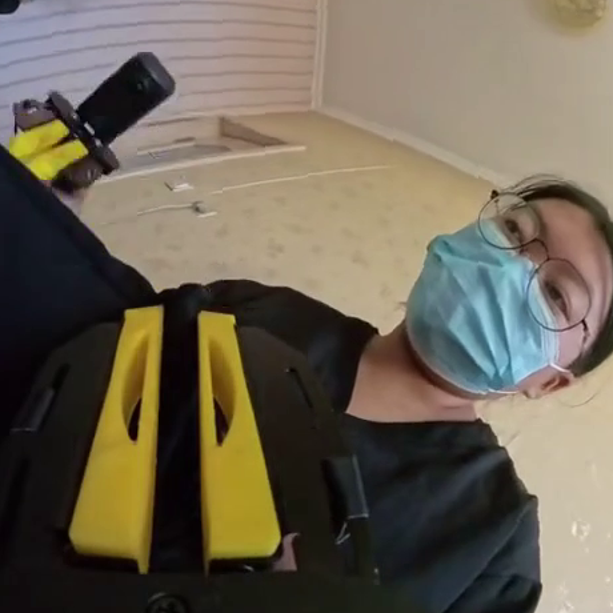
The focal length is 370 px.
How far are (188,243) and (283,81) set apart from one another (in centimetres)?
215.2

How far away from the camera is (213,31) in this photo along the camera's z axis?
2152mm

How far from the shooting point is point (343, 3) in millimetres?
2363

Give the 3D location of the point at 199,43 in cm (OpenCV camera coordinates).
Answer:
(-59.8, -180.8, 214.8)

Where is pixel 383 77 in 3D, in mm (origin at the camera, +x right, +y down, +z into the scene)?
(647, -1612, 2489)

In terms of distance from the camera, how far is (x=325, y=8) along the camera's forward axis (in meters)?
2.478

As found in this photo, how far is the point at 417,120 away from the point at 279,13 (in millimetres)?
1255

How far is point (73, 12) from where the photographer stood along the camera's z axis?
1.552m

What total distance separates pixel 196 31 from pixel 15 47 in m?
1.186

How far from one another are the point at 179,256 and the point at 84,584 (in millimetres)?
1229

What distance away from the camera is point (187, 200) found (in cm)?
151.7

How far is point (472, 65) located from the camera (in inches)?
78.99

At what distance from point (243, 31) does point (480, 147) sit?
69.31 inches

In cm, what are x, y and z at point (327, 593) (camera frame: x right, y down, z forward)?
(0.7, 4.5, 5.1)

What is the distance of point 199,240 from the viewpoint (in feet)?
4.206

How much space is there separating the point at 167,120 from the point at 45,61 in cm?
94.3

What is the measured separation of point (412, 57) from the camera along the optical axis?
88.86 inches

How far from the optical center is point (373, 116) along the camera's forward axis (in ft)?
8.883
